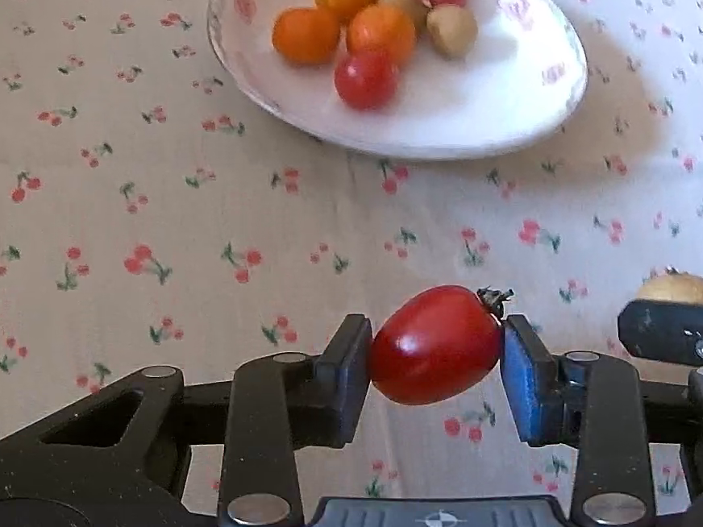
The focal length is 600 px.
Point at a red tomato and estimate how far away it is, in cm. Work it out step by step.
Location: (439, 343)
Opposite edges: (427, 403), (446, 286)
Span in pixels = √((446 − 427)² + (403 − 286)²) = 119 px
Physical span ≈ 3.1 cm
Distance = focal length × physical span ÷ span in pixels = 600 × 3.1 ÷ 119 = 15.6 cm
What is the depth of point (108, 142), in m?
0.237
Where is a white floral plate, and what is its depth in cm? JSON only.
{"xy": [520, 81], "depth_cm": 31.0}
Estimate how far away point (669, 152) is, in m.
0.317
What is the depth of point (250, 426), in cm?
7.8
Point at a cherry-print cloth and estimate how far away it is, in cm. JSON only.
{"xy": [59, 201], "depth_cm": 21.2}
